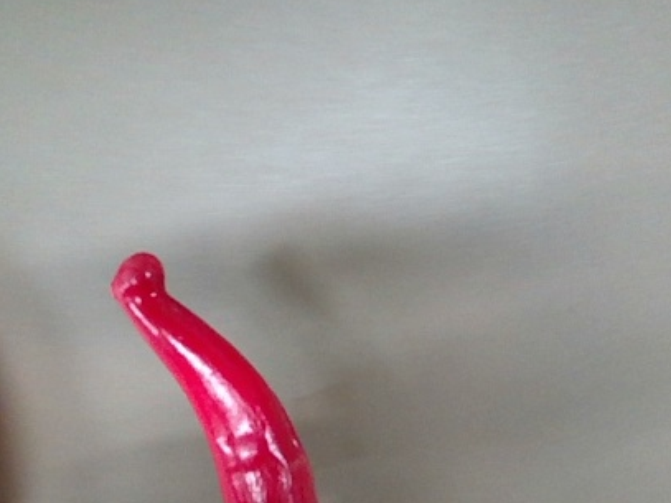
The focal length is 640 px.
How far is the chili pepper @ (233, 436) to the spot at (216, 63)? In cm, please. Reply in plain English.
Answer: Straight-line distance, the chili pepper @ (233, 436) to the spot at (216, 63): 13.4 centimeters.
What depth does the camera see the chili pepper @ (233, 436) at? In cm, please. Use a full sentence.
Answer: The photo places the chili pepper @ (233, 436) at a depth of 13.3 centimeters.
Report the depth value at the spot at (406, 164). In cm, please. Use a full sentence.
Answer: The spot at (406, 164) lies at roughly 22.0 centimeters from the camera.
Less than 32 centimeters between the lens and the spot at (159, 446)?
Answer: yep
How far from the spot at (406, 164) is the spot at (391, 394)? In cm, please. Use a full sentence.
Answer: As the crow flies, the spot at (391, 394) to the spot at (406, 164) is 8.1 centimeters.
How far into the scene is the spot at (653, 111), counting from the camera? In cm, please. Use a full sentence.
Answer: The spot at (653, 111) appears at a camera distance of 21.9 centimeters.
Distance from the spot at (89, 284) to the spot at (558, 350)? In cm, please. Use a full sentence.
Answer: As the crow flies, the spot at (558, 350) to the spot at (89, 284) is 16.6 centimeters.
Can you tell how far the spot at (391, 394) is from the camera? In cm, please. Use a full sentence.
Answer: Measured from the camera, the spot at (391, 394) is 22.5 centimeters away.
